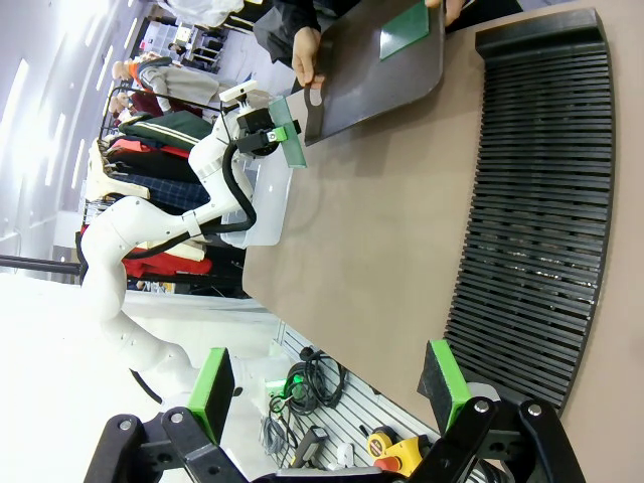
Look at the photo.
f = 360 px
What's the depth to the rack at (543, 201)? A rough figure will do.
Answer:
34 cm.
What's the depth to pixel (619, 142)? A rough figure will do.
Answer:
26 cm.
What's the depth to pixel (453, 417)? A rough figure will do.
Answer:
10 cm.
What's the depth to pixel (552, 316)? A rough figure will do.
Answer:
31 cm.
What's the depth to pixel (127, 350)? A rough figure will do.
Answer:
69 cm.
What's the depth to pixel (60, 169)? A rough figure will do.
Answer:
456 cm.
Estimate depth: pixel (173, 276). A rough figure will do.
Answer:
219 cm.
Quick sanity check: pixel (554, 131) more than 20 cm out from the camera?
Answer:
Yes.
